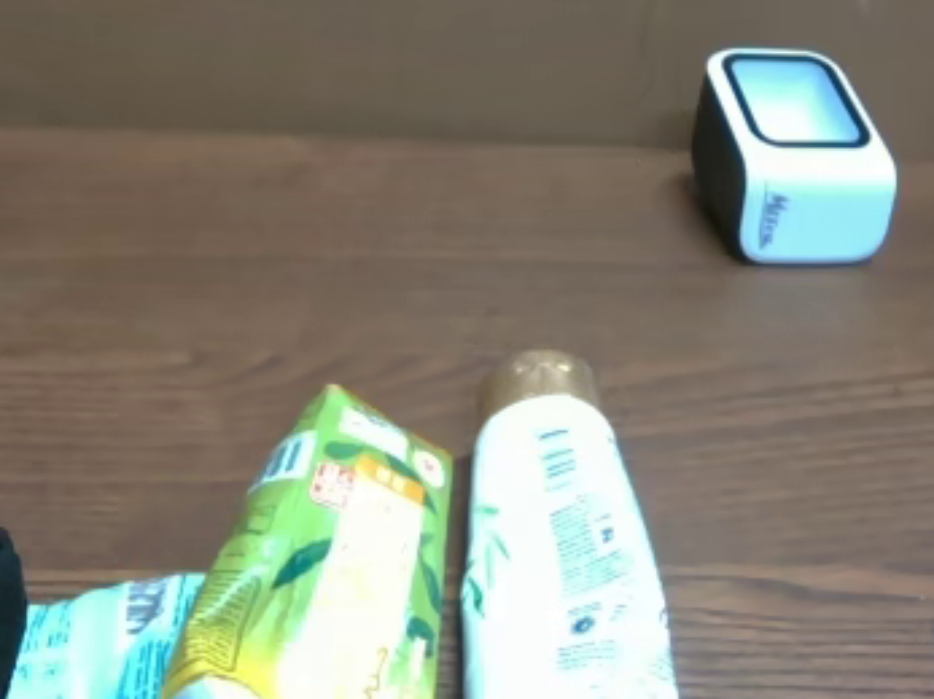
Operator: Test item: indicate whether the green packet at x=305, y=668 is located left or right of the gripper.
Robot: left
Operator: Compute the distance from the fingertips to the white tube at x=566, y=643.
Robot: 6.3 in
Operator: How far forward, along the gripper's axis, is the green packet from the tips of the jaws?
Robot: 3.3 in
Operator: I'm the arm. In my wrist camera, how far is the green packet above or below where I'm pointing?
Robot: 4.6 in down
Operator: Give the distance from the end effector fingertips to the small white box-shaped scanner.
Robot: 17.1 in
